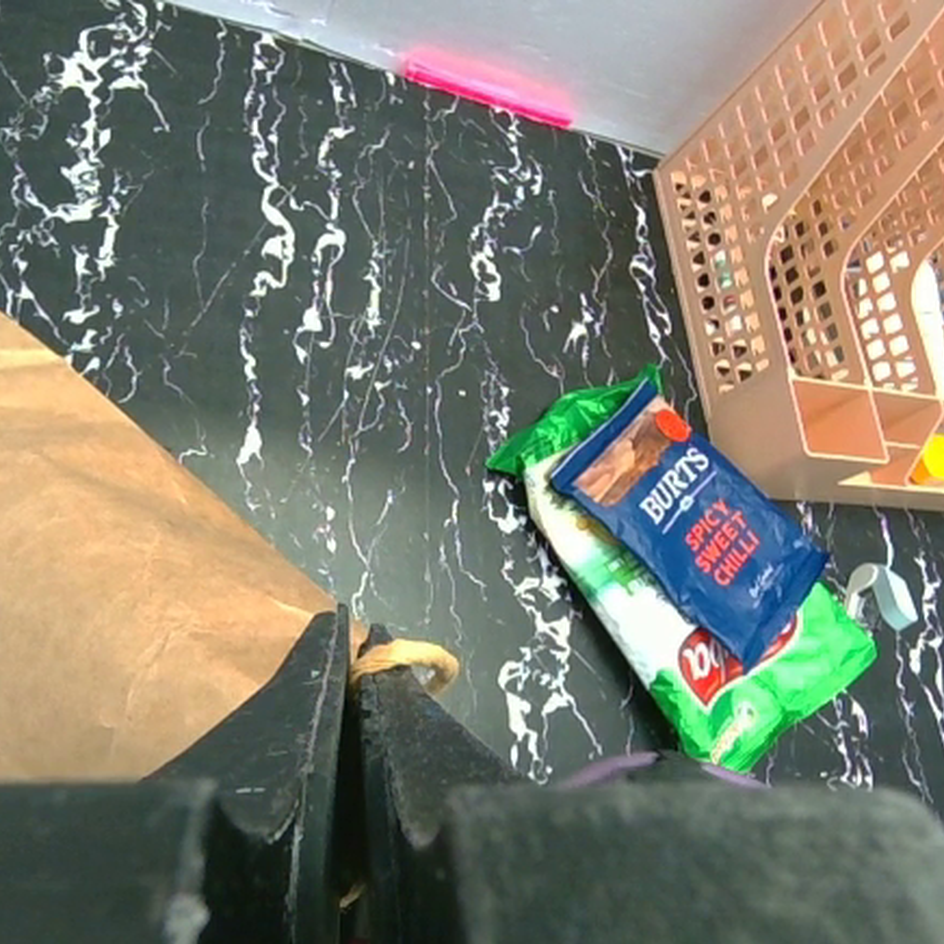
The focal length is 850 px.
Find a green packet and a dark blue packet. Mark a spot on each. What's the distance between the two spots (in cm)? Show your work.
Green packet: pixel (728, 713), depth ≈ 58.6 cm
Dark blue packet: pixel (732, 561), depth ≈ 61.8 cm
Difference in the image plane ≈ 10.5 cm
Depth difference = 61.8 − 58.6 = 3.2 cm
Total distance = √(difference in the image plane² + depth difference²) = √(10.5² + 3.2²) = 11.0 cm
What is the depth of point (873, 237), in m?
0.76
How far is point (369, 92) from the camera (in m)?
0.69
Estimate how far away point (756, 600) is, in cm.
61.1
